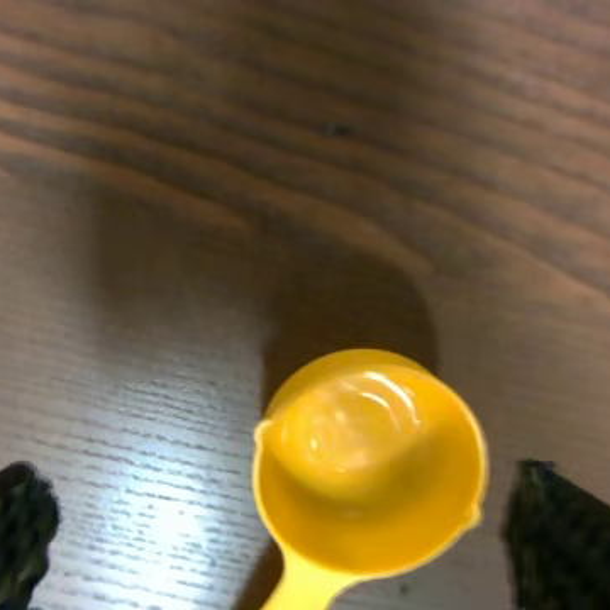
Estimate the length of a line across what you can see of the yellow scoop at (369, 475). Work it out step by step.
Actual size ≈ 6.4 cm
Edges: (255, 488), (486, 462)
Size in pixels = sqrt((486 - 255)^2 + (488 - 462)^2) = 232 px
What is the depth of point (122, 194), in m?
0.168
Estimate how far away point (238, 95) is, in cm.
17.0
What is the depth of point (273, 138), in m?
0.172
